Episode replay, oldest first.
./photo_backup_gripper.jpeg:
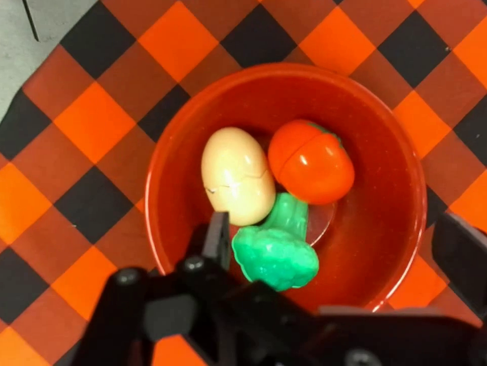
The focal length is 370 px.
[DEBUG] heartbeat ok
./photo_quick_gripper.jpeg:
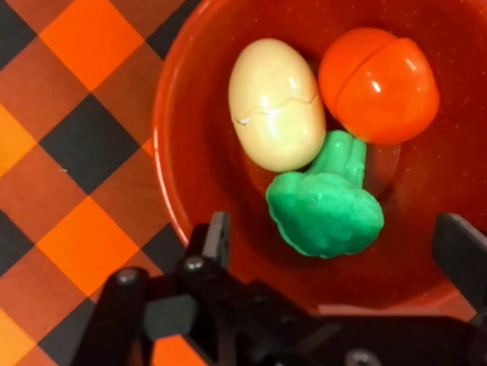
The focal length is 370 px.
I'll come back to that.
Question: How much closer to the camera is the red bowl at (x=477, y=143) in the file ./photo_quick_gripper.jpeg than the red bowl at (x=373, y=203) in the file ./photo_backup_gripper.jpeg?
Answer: 7.2 cm.

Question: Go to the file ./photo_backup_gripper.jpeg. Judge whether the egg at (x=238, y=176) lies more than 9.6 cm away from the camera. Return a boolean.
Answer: True

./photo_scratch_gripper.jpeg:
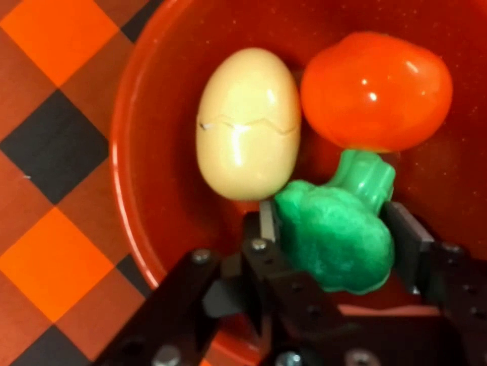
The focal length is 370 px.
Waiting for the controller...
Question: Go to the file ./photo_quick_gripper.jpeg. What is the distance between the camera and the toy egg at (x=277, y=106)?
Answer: 16.6 cm.

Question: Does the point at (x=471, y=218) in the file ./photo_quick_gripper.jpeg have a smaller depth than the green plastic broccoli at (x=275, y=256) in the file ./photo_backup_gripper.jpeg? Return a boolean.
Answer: True

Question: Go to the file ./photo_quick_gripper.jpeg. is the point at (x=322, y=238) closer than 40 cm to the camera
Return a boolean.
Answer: True

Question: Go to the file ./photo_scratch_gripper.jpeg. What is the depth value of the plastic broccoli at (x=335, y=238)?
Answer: 14.3 cm.

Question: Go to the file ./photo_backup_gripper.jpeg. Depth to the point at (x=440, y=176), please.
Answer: 27.1 cm.

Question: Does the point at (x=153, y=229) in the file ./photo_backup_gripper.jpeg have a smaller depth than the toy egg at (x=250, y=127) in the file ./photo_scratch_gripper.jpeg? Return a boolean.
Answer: False

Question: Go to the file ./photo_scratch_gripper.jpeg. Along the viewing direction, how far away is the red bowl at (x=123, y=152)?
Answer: 14.8 cm.

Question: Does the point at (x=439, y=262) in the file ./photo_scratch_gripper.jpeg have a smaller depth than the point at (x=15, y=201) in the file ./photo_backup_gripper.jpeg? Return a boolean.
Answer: True

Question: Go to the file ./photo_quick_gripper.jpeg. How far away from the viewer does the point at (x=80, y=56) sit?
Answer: 21.5 cm.

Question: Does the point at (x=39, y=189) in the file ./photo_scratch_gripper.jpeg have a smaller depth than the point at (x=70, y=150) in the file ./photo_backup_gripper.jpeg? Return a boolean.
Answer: True

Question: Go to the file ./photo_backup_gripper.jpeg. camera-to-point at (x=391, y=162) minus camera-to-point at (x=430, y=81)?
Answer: -4.7 cm.

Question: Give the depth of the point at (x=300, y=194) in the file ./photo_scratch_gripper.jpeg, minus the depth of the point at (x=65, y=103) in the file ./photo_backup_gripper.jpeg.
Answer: -11.7 cm.

